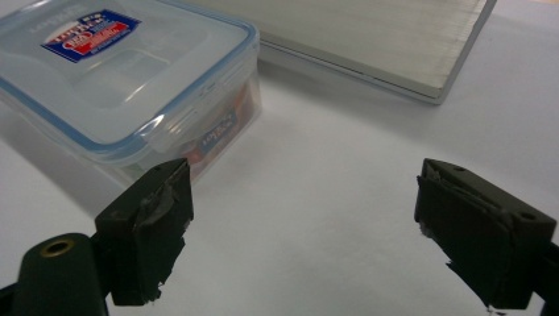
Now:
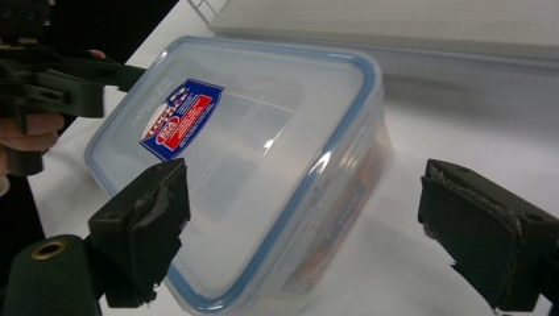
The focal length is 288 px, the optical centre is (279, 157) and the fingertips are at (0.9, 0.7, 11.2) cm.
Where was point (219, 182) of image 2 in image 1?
[126, 78]
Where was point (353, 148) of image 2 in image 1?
[232, 72]
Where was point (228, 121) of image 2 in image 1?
[141, 42]
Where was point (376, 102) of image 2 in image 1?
[253, 50]
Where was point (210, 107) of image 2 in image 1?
[125, 31]
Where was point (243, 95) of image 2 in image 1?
[156, 29]
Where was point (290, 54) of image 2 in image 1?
[199, 12]
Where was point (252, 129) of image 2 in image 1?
[162, 49]
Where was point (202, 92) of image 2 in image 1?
[119, 20]
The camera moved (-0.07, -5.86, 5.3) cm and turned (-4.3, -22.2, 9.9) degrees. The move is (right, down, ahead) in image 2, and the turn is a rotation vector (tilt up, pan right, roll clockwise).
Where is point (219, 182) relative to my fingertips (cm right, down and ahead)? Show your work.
Same point in image 1: (126, 78)
Lens distortion: small
Without the rotation = (126, 78) rotated by (4.3, 22.2, -9.9) degrees = (236, 81)
Parallax in y = 81 - 182 = -101 px
Pixels from centre = 81 - 157 = -76 px
Depth = (focal length * move down - pixels from centre * move ahead) / parallax = (288 * (-5.86) - (-76) * 5.3) / (-101) = (-1687.68 - (-402.8)) / (-101) = -1284.88 / (-101) = 12.7 cm
Right of the camera = (x - centre x) * depth / focal length = (219 - 279) * 12.7 / 288 = -2.6 cm
Down from the camera = (y - centre y) * depth / focal length = (182 - 157) * 12.7 / 288 = 1.1 cm
From the fingertips = (right, down, depth) - fingertips = (-2.6, 1.1, 12.7) - (0.9, 0.7, 11.2) = (-3.5, 0.4, 1.5) cm
Between the fingers? maybe
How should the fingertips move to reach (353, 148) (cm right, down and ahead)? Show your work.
Same point in image 1: (232, 72)
Lens distortion: small
Without the rotation = (232, 72) rotated by (4.3, 22.2, -9.9) degrees = (328, 47)
Parallax in y = 47 - 148 = -101 px
Pixels from centre = 47 - 157 = -110 px
Depth = (focal length * move down - pixels from centre * move ahead) / parallax = (288 * (-5.86) - (-110) * 5.3) / (-101) = (-1687.68 - (-583)) / (-101) = -1104.68 / (-101) = 10.9 cm
Right of the camera = (x - centre x) * depth / focal length = (353 - 279) * 10.9 / 288 = 2.8 cm
Down from the camera = (y - centre y) * depth / focal length = (148 - 157) * 10.9 / 288 = -0.3 cm
From the fingertips = (right, down, depth) - fingertips = (2.8, -0.3, 10.9) - (0.9, 0.7, 11.2) = (1.9, -1.0, -0.3) cm
Between the fingers? maybe
